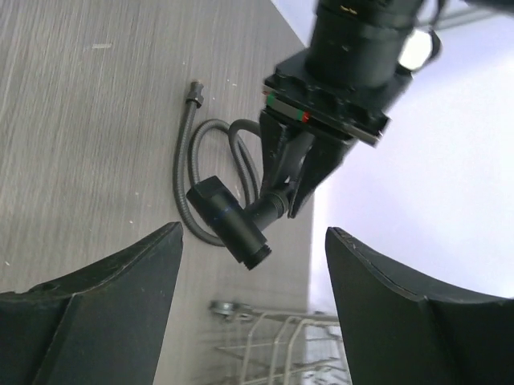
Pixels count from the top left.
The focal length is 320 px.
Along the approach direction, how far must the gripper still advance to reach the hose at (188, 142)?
Around 9.9 inches

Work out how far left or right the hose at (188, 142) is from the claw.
Left: 3.8 inches

